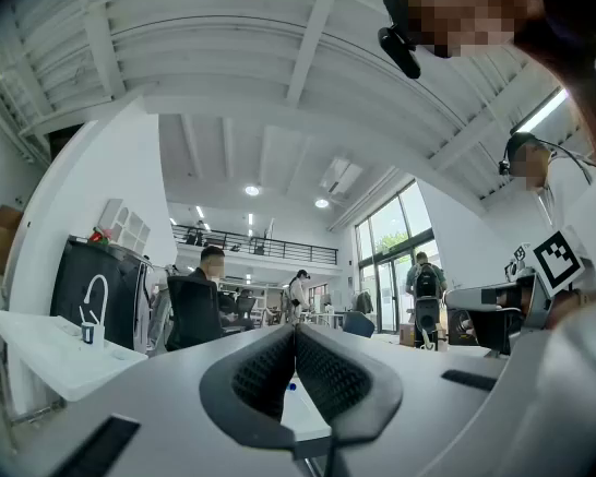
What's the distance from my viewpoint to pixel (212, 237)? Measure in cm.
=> 686.1 centimeters
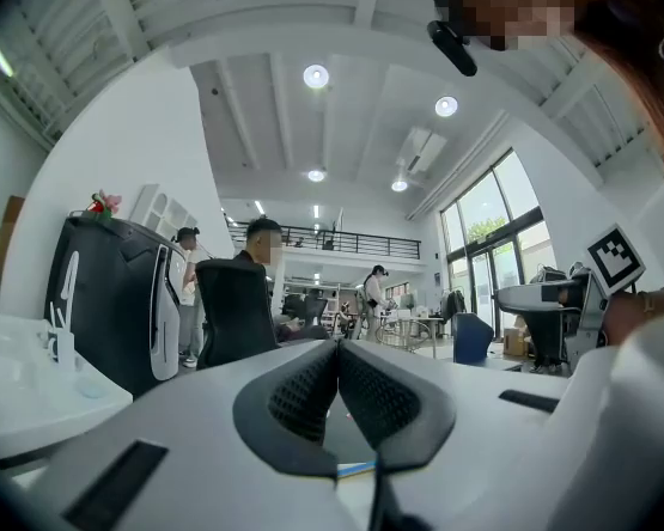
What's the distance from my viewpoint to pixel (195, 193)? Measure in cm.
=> 246.1 centimeters
